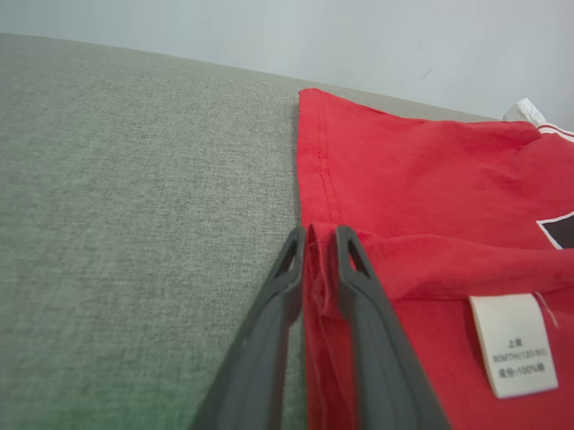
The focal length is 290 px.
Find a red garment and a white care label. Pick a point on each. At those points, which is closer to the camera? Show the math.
Red garment: at (443, 189), depth ≈ 16.9 cm
White care label: at (506, 314), depth ≈ 10.2 cm
Compare the depths: 10.2 < 16.9
Closer: white care label
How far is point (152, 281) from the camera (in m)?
0.095
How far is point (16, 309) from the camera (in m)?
0.080
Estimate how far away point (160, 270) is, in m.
0.098
